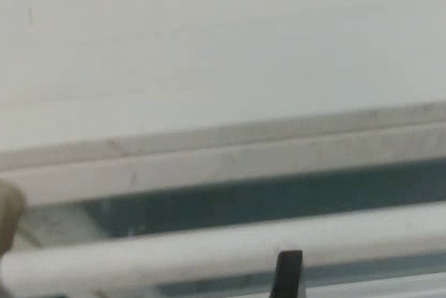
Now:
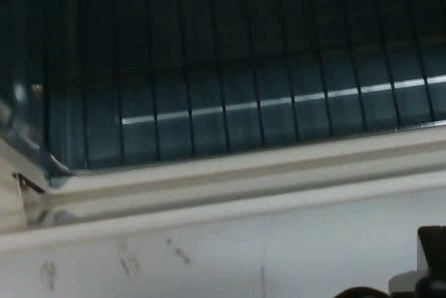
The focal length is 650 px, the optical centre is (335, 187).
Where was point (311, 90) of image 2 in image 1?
hidden
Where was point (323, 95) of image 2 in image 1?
hidden
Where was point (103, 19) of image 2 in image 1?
hidden
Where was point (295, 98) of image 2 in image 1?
hidden
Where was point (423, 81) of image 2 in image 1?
out of view
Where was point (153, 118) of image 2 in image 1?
hidden
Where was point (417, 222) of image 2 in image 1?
out of view
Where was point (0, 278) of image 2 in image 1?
out of view
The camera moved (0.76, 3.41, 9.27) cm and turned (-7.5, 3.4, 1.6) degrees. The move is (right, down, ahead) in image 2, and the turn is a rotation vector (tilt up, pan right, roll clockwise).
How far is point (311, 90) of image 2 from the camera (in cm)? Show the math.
Same point in image 1: hidden, so can't triangulate
Depth by eye: about 49.0 cm
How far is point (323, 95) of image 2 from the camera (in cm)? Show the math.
Same point in image 1: hidden, so can't triangulate
Depth by eye: about 48.9 cm
